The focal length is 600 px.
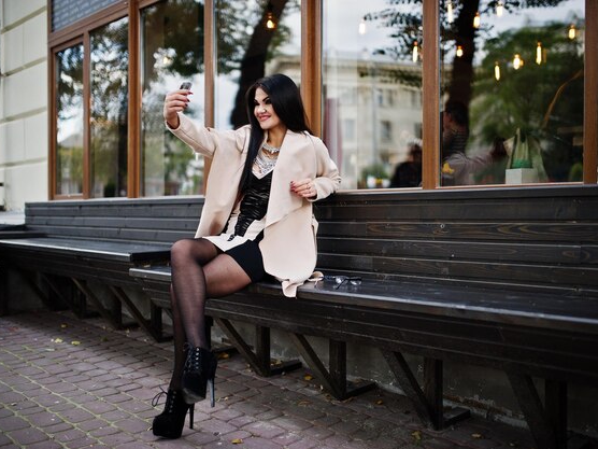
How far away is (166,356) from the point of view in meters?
4.98

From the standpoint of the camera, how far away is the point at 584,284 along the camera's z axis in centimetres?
294

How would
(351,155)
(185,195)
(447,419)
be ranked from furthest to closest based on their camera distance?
(351,155) → (185,195) → (447,419)

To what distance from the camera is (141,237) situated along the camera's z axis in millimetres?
6040

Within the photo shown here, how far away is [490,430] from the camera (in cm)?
330

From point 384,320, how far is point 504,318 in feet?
2.35

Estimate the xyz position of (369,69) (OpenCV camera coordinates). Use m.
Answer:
(1.31, -2.87, 11.17)

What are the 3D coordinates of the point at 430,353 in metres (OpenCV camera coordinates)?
(0.64, 0.63, 2.94)

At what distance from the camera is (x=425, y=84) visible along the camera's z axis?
3853 mm

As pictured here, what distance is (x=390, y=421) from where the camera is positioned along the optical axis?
3462 mm

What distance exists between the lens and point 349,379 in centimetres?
422

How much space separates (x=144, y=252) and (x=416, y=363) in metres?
2.22

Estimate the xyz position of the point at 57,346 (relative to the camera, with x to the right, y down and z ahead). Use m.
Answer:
(-2.18, 1.10, 5.47)

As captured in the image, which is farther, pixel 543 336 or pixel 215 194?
pixel 215 194

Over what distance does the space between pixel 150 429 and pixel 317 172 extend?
1827 millimetres

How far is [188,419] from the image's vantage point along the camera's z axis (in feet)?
11.5

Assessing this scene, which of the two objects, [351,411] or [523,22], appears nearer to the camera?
[351,411]

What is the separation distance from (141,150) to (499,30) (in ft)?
21.3

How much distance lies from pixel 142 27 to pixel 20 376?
3749 mm

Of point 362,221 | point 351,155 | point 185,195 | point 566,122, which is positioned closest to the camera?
point 362,221

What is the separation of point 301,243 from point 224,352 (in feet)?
5.78

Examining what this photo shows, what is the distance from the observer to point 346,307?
322cm

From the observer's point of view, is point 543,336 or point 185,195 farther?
point 185,195
